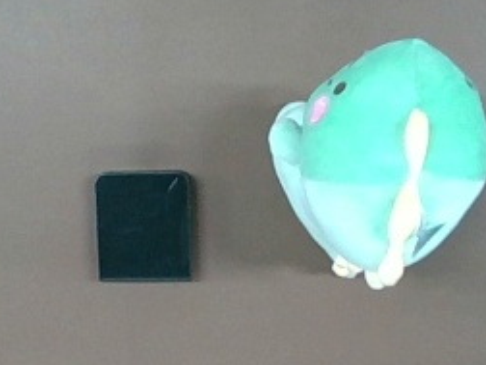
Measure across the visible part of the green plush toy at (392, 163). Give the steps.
Physical span ≈ 10.6 cm
Opposite edges: (334, 76), (444, 239)
Apparent span = √((444 - 334)² + (239 - 76)²) = 197 px
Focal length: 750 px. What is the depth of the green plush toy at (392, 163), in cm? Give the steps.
Distance from the camera = focal length · physical span / apparent span = 750 · 10.6 / 197 = 40.4 cm
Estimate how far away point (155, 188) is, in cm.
55.6
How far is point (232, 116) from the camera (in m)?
0.55
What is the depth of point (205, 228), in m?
0.57
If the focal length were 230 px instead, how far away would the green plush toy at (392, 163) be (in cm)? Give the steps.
Distance from the camera = focal length · physical span / apparent span = 230 · 10.6 / 197 = 12.4 cm
